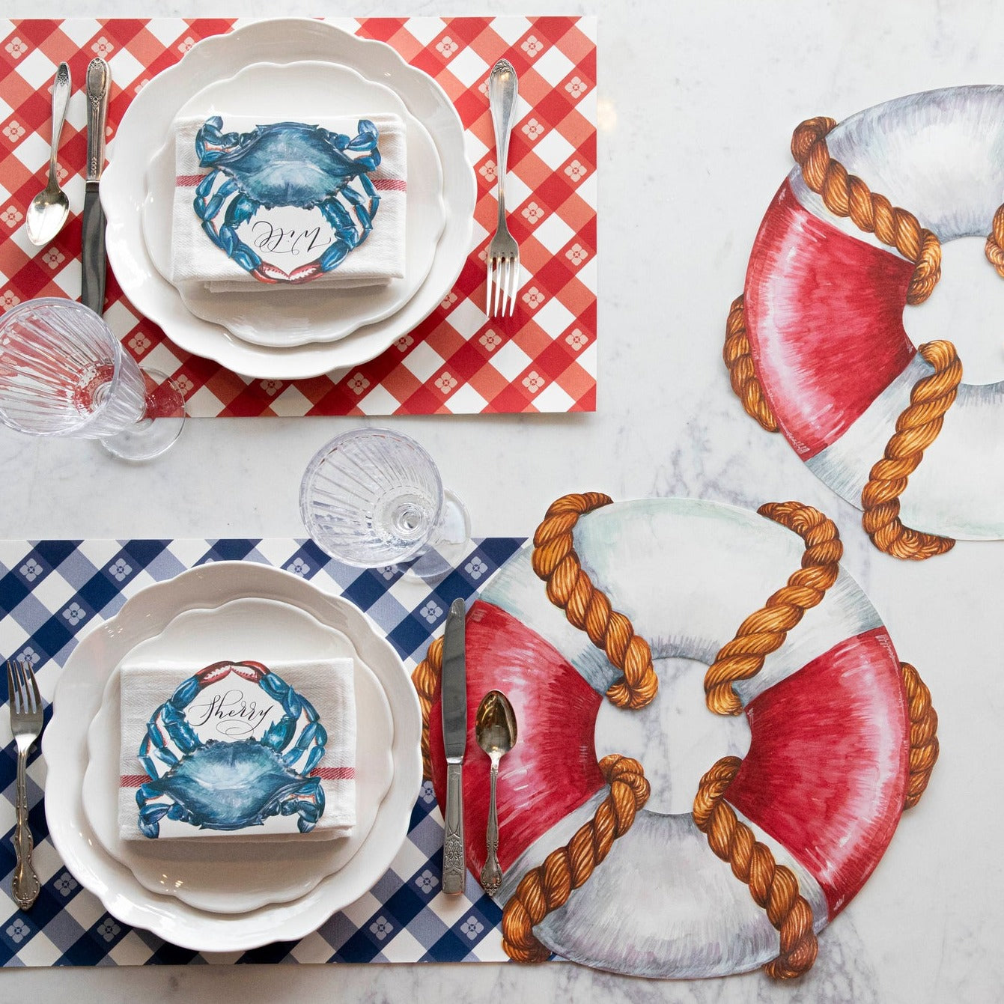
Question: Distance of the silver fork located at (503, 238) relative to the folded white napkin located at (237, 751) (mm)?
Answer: About 432 mm.

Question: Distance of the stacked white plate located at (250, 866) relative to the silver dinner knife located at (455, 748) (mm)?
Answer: About 174 mm.

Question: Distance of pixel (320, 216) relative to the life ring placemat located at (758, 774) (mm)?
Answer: About 535 mm.

